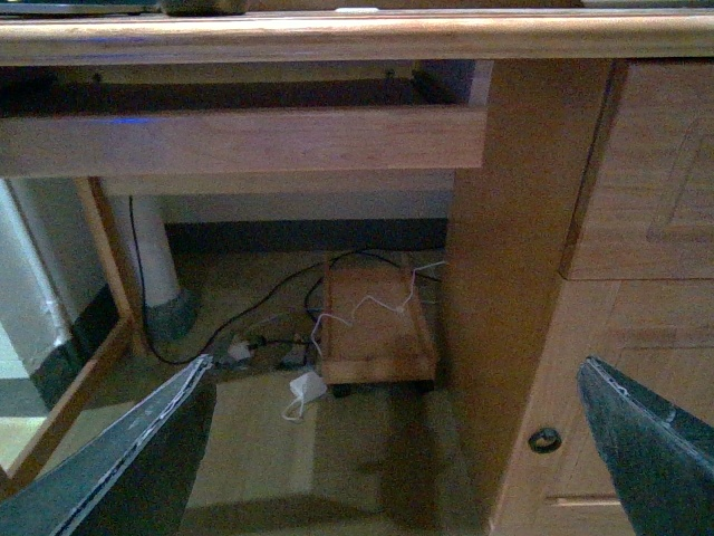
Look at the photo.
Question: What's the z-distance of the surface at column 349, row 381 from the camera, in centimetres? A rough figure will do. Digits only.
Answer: 96

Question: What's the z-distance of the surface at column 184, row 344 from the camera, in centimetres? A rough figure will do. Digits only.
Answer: 109

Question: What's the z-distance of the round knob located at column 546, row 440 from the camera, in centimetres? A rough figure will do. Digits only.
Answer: 56

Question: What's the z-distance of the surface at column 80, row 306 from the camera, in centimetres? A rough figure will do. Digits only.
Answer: 102

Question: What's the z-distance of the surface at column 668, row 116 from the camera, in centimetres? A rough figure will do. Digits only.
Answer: 35

